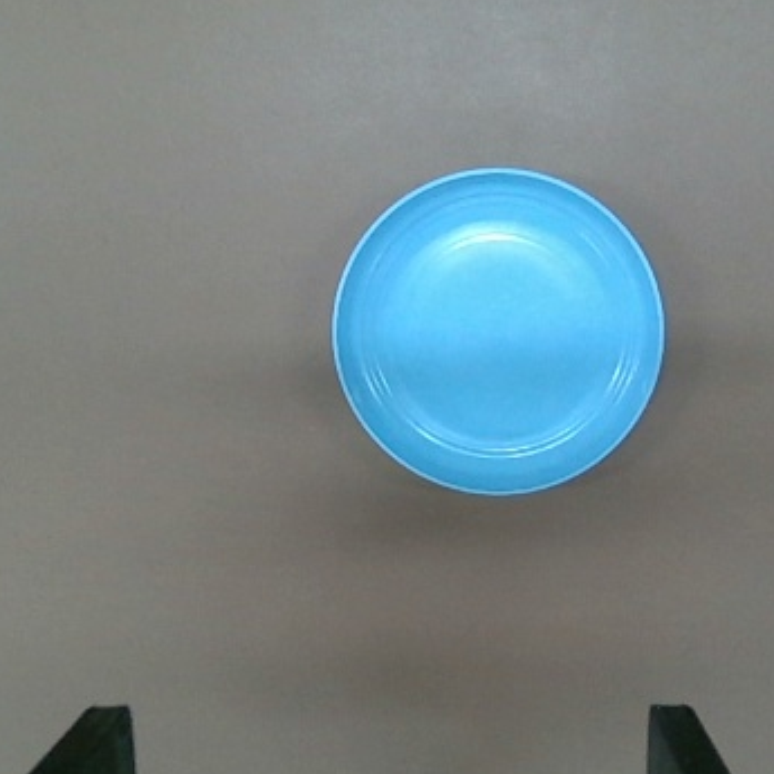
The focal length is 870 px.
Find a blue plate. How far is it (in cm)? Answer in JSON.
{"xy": [499, 301], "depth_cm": 53.3}
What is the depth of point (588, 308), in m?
0.529
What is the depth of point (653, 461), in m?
0.554
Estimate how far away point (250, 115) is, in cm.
51.8
